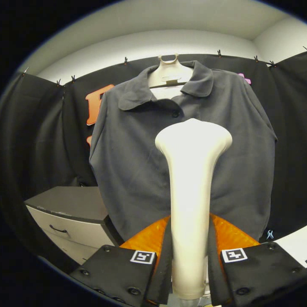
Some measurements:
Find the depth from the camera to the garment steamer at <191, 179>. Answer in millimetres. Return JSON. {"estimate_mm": 119}
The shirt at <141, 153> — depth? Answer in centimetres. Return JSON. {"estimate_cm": 34.4}
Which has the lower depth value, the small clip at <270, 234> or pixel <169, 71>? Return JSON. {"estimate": "pixel <169, 71>"}
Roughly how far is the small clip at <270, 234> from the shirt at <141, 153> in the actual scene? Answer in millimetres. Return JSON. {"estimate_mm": 1667}
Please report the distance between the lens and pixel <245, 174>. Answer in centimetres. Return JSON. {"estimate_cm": 27.7}
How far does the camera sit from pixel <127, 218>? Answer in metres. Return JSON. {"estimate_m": 0.334}
